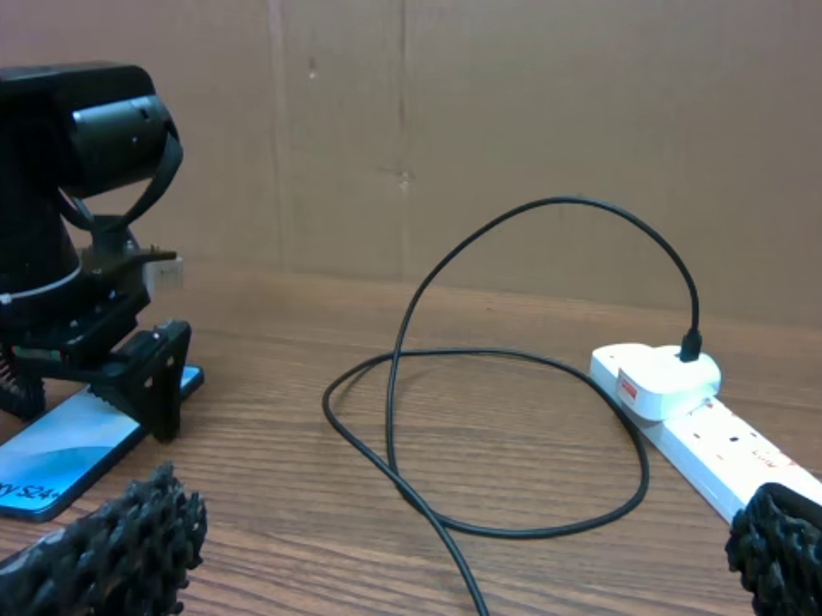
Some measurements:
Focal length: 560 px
- If the photo were mistakenly rotated 180 degrees and then flipped top-to-bottom, which side of centre would the phone at [23, 485] be on, right or left? Answer in JSON.
- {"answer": "right"}
- If this image were shown on a transparent display and viewed from its back, is the white adapter at [665, 387] to the left or right of the phone at [23, 485]? Answer in JSON.
- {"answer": "left"}
- If the next step is backing off from the white adapter at [665, 387], which way, left or right in the camera image, should the gripper head? Answer in JSON.
- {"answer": "left"}
